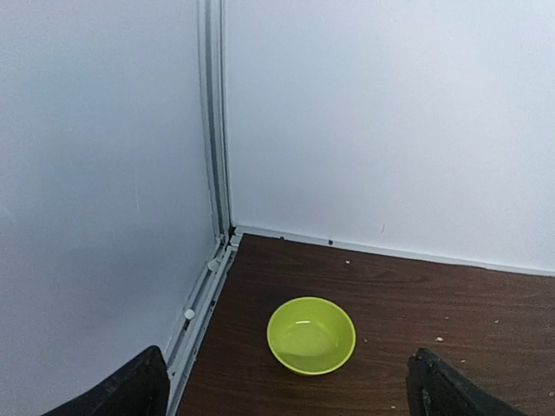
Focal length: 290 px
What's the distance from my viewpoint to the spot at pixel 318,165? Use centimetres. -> Estimated at 48.1 cm.
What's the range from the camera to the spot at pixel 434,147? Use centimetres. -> 41.9 cm, roughly.
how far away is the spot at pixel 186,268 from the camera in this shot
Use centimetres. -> Around 46.2 cm.
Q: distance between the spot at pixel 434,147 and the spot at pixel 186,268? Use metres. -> Approximately 0.451 m.
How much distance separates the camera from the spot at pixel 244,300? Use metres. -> It's roughly 0.438 m from the lens.
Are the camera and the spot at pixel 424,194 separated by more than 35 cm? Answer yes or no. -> Yes
